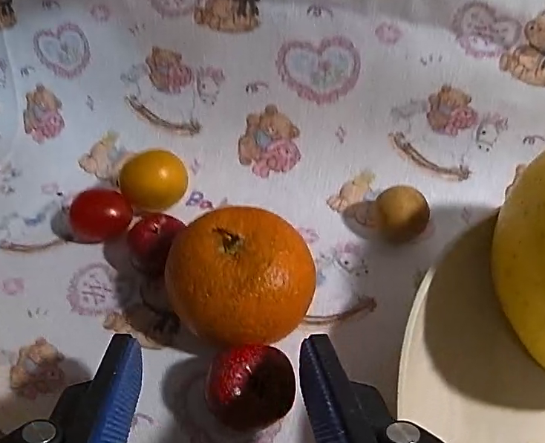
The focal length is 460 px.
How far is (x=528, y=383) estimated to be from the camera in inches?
5.32

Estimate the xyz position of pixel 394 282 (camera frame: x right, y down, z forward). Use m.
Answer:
(0.049, 0.024, 0.177)

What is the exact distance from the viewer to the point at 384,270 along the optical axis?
181mm

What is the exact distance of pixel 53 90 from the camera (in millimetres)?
225

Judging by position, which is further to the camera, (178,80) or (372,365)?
(178,80)

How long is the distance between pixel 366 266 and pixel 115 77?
152 mm

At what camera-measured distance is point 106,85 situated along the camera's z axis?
0.715 ft

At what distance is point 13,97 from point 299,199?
177 mm

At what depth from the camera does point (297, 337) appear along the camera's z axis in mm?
159

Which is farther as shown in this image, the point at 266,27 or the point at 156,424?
the point at 266,27

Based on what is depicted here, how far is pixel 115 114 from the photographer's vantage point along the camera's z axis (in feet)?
0.742

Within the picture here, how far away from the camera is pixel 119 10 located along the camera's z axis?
0.188 meters

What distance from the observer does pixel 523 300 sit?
0.126 metres

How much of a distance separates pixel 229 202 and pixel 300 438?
0.112m

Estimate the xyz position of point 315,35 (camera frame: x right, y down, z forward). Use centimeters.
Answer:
(2.0, -7.8, 18.1)

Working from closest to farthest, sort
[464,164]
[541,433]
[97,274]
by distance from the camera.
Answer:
[541,433] < [97,274] < [464,164]

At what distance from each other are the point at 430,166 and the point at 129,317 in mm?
148

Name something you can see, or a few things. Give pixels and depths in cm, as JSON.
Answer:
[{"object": "dark red strawberry", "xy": [249, 386], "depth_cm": 12.4}, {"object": "yellow tomato", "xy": [152, 178], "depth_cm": 18.8}, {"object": "small brown fruit", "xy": [401, 212], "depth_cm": 18.0}, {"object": "orange", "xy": [240, 275], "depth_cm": 13.5}]
